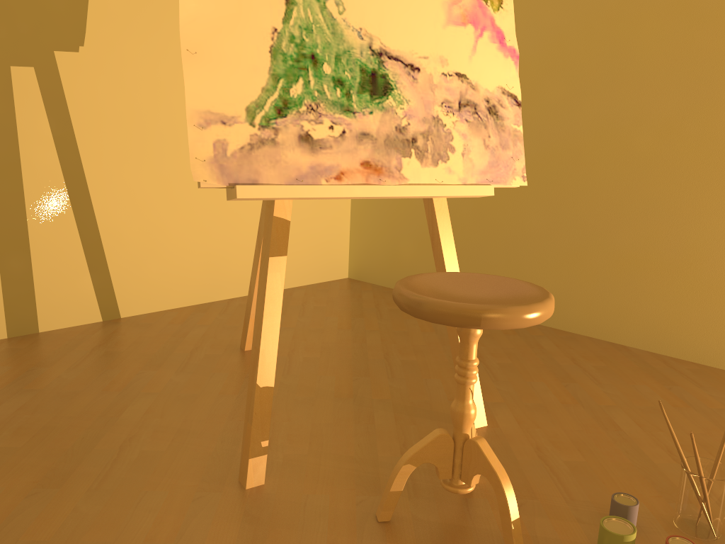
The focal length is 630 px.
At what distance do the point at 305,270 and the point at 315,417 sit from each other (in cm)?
184

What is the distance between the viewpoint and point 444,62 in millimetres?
1801

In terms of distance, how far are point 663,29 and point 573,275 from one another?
1.11 metres

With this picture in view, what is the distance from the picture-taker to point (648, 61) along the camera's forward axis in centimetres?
263

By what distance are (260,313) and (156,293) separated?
1.65 meters

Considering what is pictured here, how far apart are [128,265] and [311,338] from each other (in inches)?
37.1

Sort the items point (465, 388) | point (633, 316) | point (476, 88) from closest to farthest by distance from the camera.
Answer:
1. point (465, 388)
2. point (476, 88)
3. point (633, 316)

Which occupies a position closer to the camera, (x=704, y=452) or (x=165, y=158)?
(x=704, y=452)

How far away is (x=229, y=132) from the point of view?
1461mm

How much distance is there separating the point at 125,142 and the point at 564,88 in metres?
2.01

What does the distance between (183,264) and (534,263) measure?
174cm

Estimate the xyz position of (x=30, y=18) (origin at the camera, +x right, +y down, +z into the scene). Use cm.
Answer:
(-130, -99, 246)

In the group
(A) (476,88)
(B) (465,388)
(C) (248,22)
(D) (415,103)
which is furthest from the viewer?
(A) (476,88)

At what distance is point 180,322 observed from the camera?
291 cm

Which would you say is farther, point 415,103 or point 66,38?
point 66,38

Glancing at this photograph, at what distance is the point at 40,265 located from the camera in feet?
8.66

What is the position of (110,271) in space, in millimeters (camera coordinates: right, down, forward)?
(-1150, -2, 2868)

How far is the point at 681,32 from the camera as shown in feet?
8.30

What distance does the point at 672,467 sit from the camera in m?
1.74

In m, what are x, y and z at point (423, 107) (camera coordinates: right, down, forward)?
(0.17, -0.46, 1.76)

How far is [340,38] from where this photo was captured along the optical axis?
1.62 metres

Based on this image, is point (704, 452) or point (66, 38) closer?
point (704, 452)

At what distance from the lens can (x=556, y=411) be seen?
2092 mm
